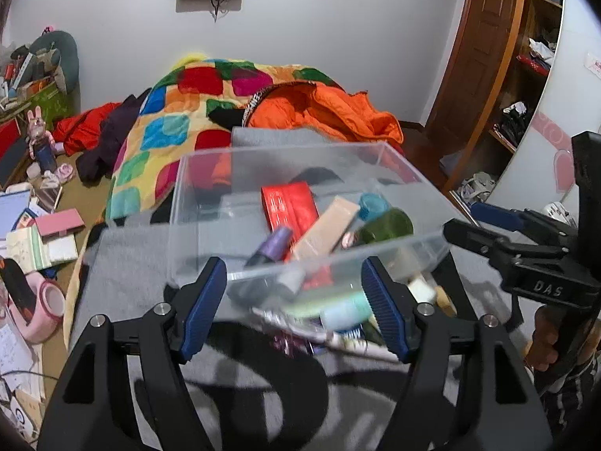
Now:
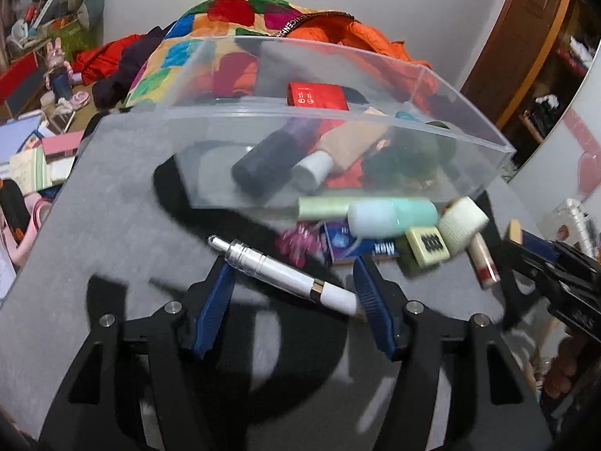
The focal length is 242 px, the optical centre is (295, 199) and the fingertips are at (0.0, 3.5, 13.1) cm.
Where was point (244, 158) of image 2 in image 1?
[234, 284]
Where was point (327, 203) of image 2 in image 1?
[304, 308]
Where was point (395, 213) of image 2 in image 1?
[358, 308]
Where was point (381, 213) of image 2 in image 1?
[346, 311]
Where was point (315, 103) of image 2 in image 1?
[286, 210]
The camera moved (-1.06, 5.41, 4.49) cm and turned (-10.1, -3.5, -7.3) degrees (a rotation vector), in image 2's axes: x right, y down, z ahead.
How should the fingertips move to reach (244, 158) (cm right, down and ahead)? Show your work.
Same point in image 1: (234, 284)
Lens distortion: too large to triangulate
Depth ≈ 12.2 cm
Right of the camera = (x − centre x) × depth / focal length = (244 − 295) × 12.2 / 242 = -2.6 cm
Down from the camera = (y − centre y) × depth / focal length = (158 − 199) × 12.2 / 242 = -2.1 cm
From the fingertips = (right, down, depth) − fingertips = (-2.6, -2.1, 12.2) − (0.0, 3.5, 13.1) = (-2.6, -5.6, -0.9) cm
If I closed now, would that point be between the fingertips? no
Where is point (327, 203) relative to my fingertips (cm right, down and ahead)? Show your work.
Same point in image 1: (304, 308)
Lens distortion: too large to triangulate
Depth ≈ 14.8 cm
Right of the camera = (x − centre x) × depth / focal length = (327 − 295) × 14.8 / 242 = 2.0 cm
Down from the camera = (y − centre y) × depth / focal length = (203 − 199) × 14.8 / 242 = 0.2 cm
From the fingertips = (right, down, depth) − fingertips = (2.0, 0.2, 14.8) − (0.0, 3.5, 13.1) = (2.0, -3.3, 1.7) cm
If I closed now, would that point be between the fingertips? no
